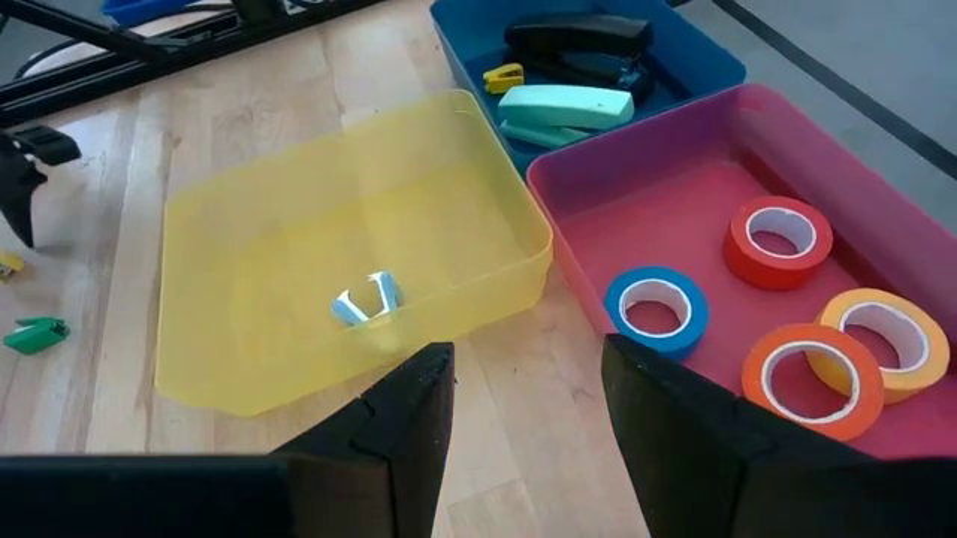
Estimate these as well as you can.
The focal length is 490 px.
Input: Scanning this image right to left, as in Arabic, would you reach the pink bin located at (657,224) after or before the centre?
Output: before
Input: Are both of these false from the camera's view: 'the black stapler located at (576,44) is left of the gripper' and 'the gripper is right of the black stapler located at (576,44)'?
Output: yes
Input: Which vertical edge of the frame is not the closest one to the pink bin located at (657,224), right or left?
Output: left
